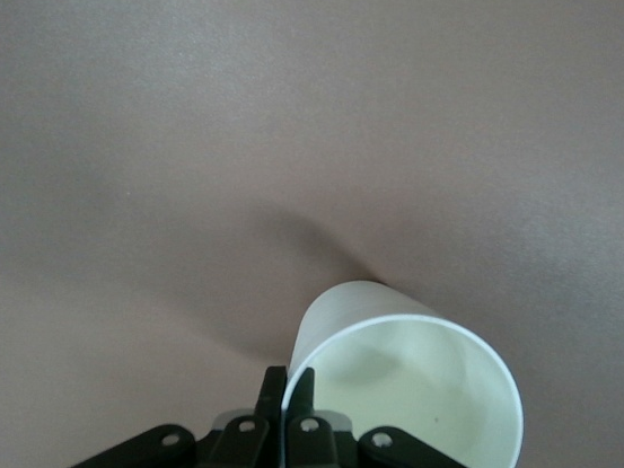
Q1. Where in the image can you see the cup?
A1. (425, 396)

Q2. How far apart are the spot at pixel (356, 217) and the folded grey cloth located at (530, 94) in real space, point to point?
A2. I can't answer that: there isn't a folded grey cloth in the photo.

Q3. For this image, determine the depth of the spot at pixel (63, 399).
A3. 0.234 m

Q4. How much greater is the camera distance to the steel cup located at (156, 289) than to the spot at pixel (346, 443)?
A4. I can't spot any steel cup.

